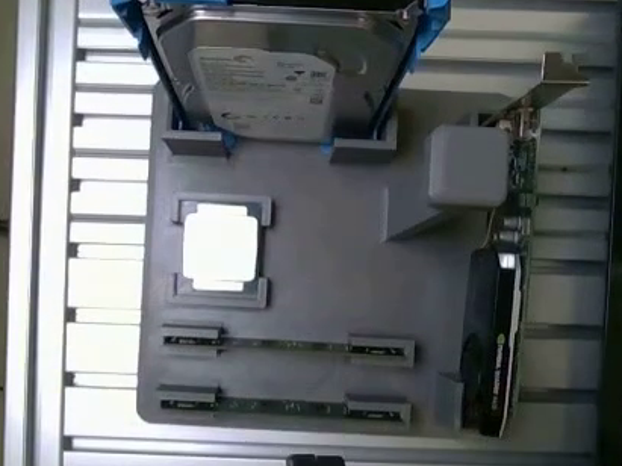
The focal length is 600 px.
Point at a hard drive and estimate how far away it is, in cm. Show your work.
Pixel: (274, 50)
Endpoints: (136, 37), (419, 55)
Apparent size = sqrt((419 - 136)^2 + (55 - 37)^2) = 284 px
True size: about 11.0 cm
Distance from the camera = focal length * true size / apparent size = 600 * 11.0 / 284 = 23.2 cm
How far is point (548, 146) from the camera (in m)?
0.360
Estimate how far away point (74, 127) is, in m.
0.366
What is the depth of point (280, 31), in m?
0.216
